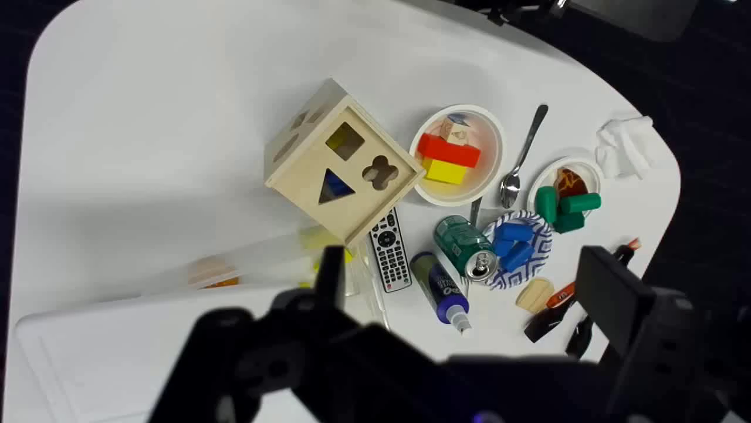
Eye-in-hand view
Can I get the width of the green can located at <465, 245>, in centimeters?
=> The green can located at <465, 245>: about 6.3 centimeters.
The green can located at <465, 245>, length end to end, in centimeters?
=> Roughly 12.1 centimeters.
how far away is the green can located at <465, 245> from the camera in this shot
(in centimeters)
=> That's 63.8 centimeters.
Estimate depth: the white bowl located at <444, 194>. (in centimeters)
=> Maybe 65.8 centimeters.
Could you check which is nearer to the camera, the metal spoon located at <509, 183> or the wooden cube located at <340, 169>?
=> The wooden cube is nearer the lens.
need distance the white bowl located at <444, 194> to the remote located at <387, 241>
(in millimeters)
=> Just about 121 millimeters.
